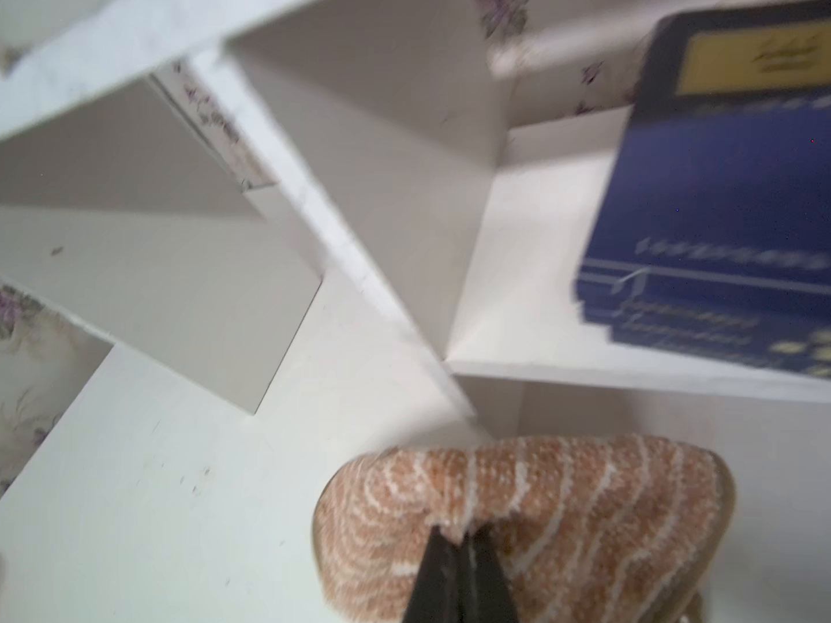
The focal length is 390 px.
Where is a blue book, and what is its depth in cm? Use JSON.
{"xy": [807, 215], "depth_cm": 10.8}
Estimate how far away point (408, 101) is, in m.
0.14
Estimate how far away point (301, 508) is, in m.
0.29
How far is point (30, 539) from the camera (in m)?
0.37
